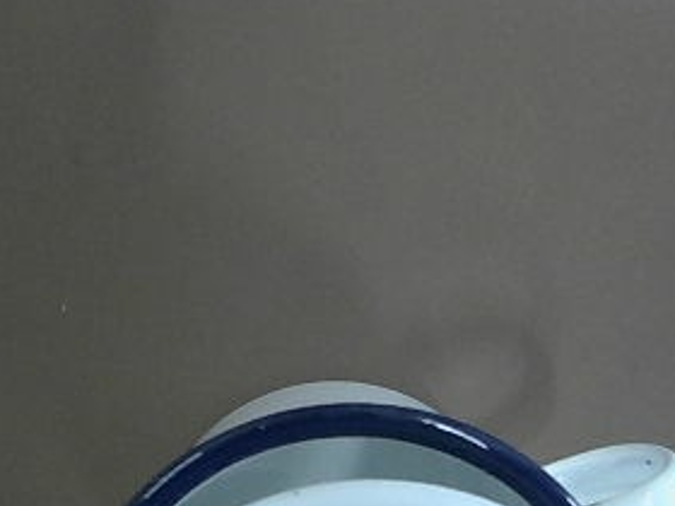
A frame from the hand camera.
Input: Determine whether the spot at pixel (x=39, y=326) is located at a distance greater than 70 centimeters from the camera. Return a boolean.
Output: False
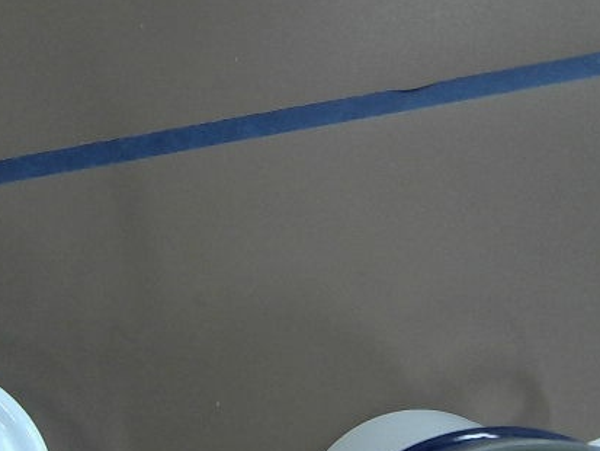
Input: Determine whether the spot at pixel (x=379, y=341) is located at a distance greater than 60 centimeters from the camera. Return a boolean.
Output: False
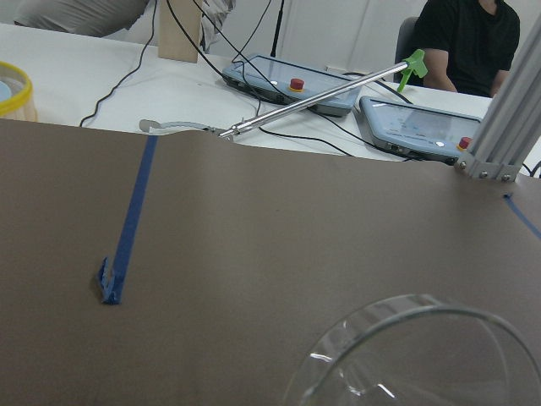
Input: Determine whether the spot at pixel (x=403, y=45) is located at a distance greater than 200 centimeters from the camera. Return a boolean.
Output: False
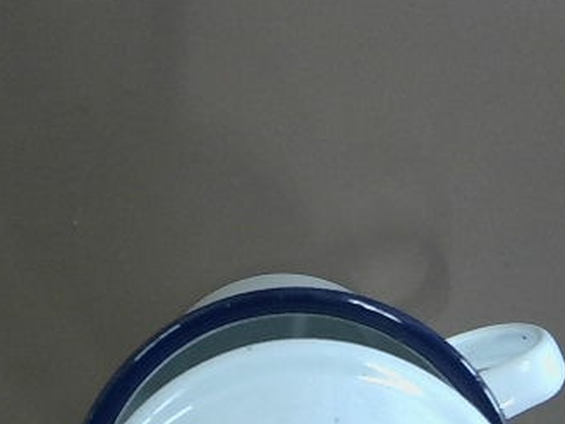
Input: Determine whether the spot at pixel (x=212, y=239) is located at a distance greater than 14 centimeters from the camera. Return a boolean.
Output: True
